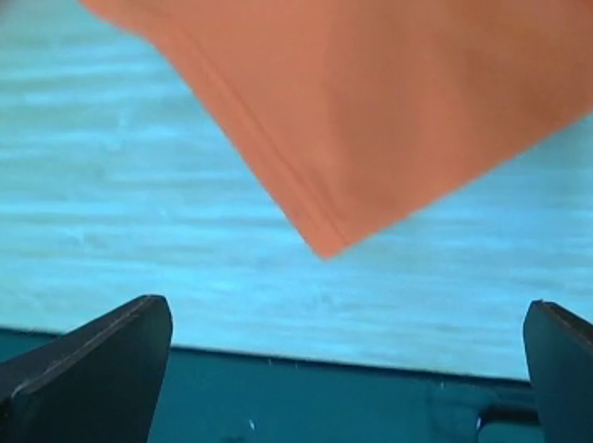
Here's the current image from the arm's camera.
the point at (339,9) distance to camera (centimetres) = 22.0
spatial distance the point at (339,9) to the point at (555,87) (centimetres) = 7.6
closer one (the point at (555,87), the point at (206,349)) = point at (555,87)
line length the point at (206,349) to the point at (206,211) (centimetres) = 7.2
point-to-point distance the point at (171,58)–the point at (230,209) (centimetres) = 6.3
